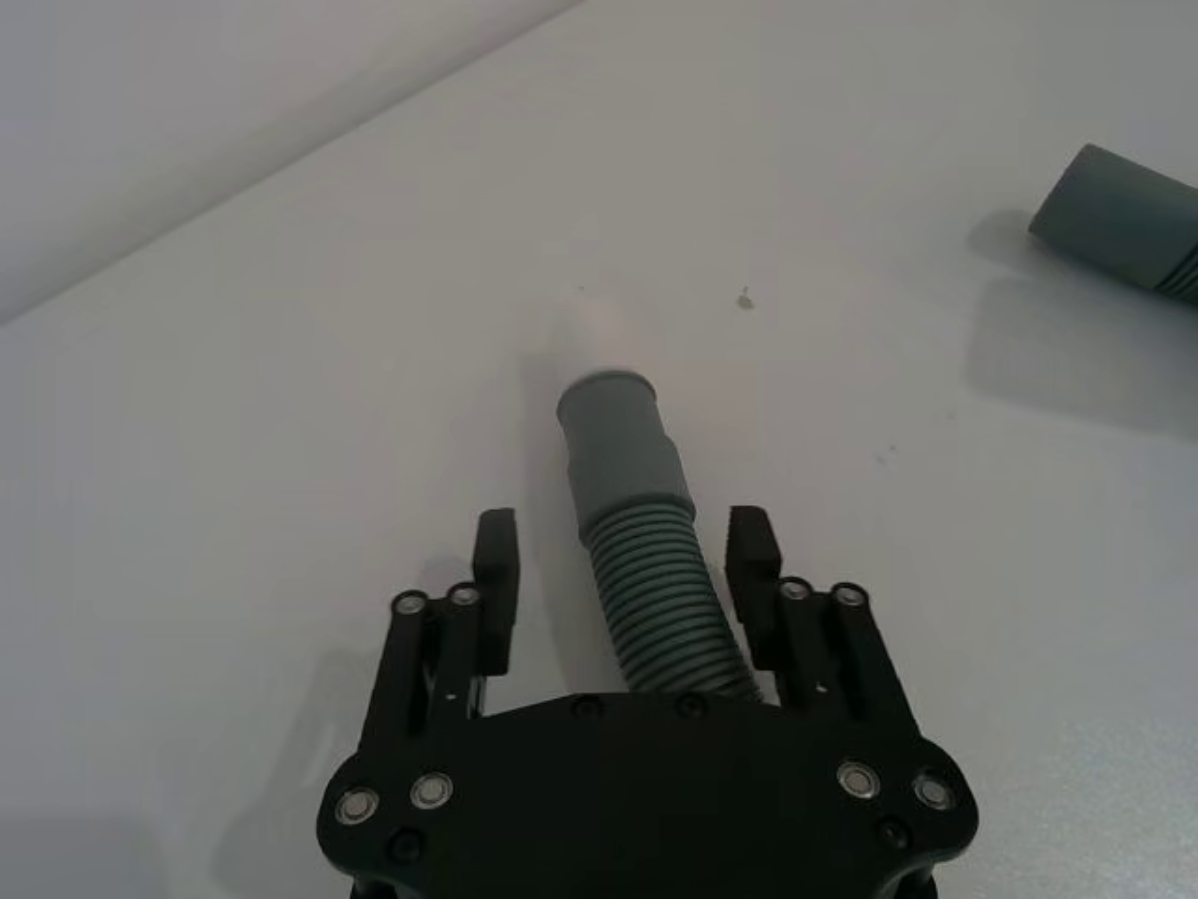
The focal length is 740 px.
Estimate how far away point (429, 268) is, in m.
0.224
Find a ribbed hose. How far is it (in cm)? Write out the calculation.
Location: (671, 635)
Edges: (611, 635), (715, 594)
Size in pixels = √((715 − 611)² + (635 − 594)²) = 112 px
Actual size ≈ 2.3 cm
Distance = focal length × actual size / size in pixels = 740 × 2.3 / 112 = 15.2 cm
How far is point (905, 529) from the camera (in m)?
0.180
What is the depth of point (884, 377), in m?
0.210
